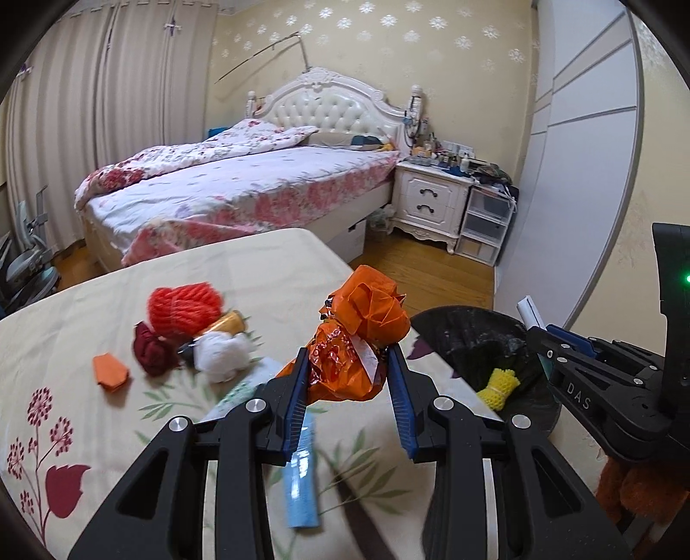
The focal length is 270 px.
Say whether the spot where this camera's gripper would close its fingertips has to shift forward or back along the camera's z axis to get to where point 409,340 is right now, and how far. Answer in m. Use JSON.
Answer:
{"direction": "forward", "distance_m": 0.123}

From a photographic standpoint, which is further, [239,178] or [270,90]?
[270,90]

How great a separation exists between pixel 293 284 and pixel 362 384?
0.769ft

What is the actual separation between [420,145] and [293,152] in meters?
1.021

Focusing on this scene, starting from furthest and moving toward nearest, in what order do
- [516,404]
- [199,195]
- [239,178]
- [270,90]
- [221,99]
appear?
[221,99] > [270,90] > [239,178] > [199,195] > [516,404]

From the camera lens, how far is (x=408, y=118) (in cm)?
173.4

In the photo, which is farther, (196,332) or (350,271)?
(350,271)

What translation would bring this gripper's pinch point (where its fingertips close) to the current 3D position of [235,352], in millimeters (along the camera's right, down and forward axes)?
(-89, 15, 61)

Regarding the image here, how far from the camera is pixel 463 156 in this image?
175.5cm

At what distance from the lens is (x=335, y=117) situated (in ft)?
6.496

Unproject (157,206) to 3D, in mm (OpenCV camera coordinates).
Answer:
(-532, -230, 568)

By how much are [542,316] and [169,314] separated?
2.703 ft

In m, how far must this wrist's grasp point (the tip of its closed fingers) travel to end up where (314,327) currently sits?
0.134

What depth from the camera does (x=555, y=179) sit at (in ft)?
2.335

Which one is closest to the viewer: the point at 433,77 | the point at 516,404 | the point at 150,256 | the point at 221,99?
the point at 516,404

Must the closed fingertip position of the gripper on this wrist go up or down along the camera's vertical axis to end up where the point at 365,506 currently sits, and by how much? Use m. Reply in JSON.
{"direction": "down", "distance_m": 0.106}

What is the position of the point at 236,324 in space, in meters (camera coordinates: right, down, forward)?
(-0.105, 0.033, 0.231)

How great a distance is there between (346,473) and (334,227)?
1.191 meters

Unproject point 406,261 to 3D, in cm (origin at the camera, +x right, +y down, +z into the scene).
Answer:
(37.4, -18.0, 167.4)

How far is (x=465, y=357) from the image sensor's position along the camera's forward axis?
0.396 metres

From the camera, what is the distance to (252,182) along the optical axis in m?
0.784

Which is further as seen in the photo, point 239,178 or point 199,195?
point 239,178

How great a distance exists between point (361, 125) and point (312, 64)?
922 millimetres

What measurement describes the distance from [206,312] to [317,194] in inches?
35.47

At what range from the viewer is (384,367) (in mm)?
109

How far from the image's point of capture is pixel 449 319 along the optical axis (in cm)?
41.5

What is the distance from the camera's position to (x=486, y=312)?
0.410 metres
